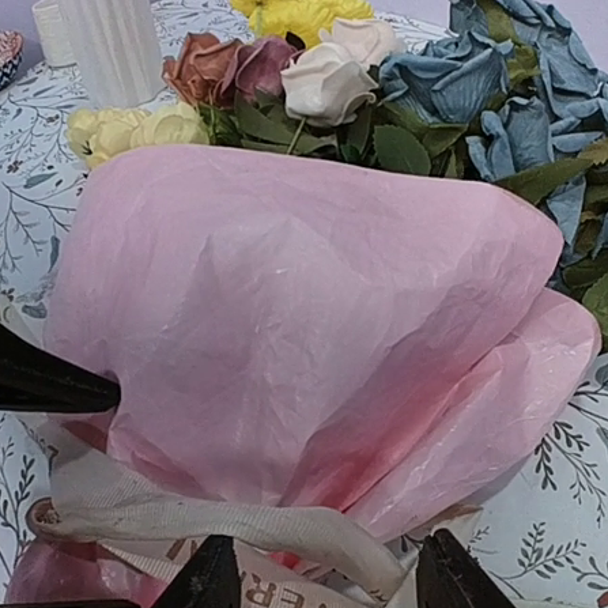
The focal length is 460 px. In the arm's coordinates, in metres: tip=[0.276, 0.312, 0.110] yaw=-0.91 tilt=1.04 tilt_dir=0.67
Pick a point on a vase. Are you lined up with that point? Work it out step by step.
Vase: at (112, 33)
Where the gripper would land if lowered vertically: (329, 556)
Error right in the image ~ -0.172 m
Error up in the image ~ 0.365 m
Image right, in the arm's axes = (cos(yaw), sin(yaw)) = (cos(-0.91), sin(-0.91)) = (0.614, -0.790)
Image up, in the arm's axes = (-sin(yaw), cos(yaw)) = (0.790, 0.614)
Move = error right * image right + error up * image up = -0.172 * (0.614, -0.790) + 0.365 * (0.790, 0.614) = (0.183, 0.360) m
Goal = tip + move = (0.276, 0.312) + (0.183, 0.360) = (0.459, 0.672) m
Distance to move = sqrt(0.183**2 + 0.360**2) = 0.404 m
Lined up (within 0.02 m)? 0.404 >= 0.02, so no
